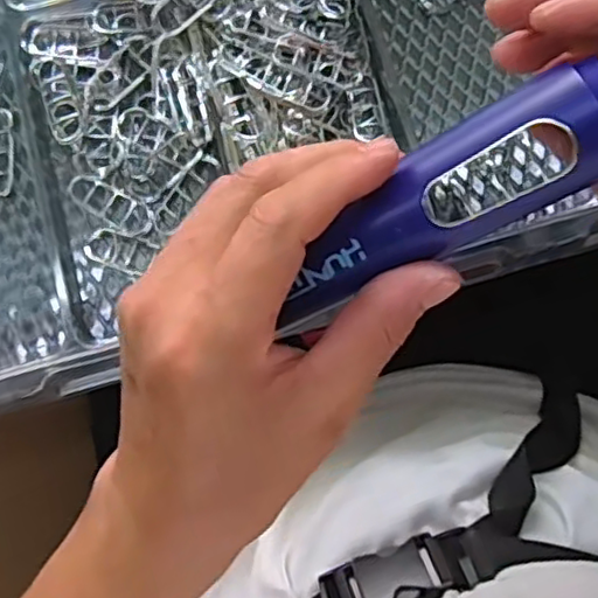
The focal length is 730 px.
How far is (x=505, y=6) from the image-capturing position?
0.766 feet

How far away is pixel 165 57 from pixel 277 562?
277mm

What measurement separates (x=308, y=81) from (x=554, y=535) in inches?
10.36

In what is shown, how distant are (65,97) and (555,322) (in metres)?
0.40

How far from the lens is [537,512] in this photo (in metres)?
0.39

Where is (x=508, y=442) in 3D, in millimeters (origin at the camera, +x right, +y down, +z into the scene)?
(112, 72, 412)

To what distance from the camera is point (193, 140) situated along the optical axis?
16.06 inches

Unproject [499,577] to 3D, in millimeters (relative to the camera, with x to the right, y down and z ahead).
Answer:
(89, 119, 355)

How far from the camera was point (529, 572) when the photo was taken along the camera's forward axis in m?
0.36

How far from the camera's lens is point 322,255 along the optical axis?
0.25 meters

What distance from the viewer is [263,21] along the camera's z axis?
39.8 cm

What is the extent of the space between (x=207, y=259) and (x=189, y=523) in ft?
0.27

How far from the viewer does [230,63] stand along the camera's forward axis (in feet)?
1.30

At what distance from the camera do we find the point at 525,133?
8.66 inches

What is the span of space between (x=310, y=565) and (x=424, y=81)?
0.894ft

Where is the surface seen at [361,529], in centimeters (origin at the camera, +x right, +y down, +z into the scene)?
(3.1, 11.0, 39.3)

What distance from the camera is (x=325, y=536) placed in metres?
0.40

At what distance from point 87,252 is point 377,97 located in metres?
0.19
